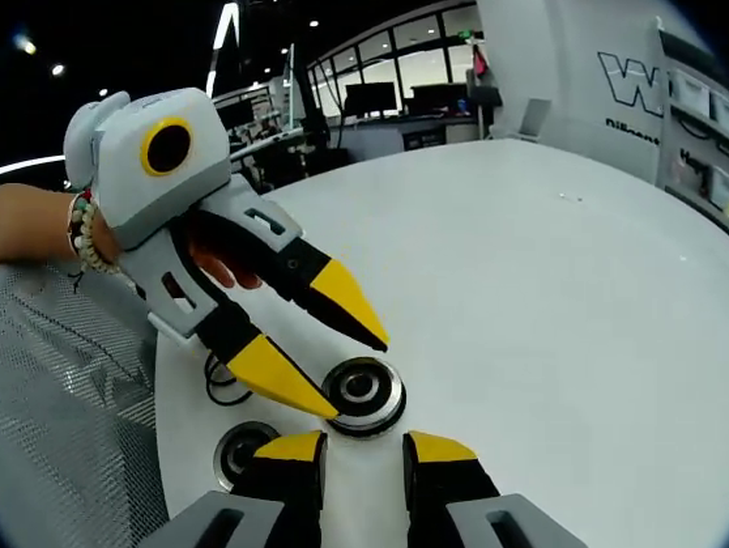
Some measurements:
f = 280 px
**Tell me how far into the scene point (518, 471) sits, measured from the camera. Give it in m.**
0.092

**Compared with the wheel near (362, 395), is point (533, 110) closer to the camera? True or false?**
False

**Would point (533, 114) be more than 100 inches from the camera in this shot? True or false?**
False

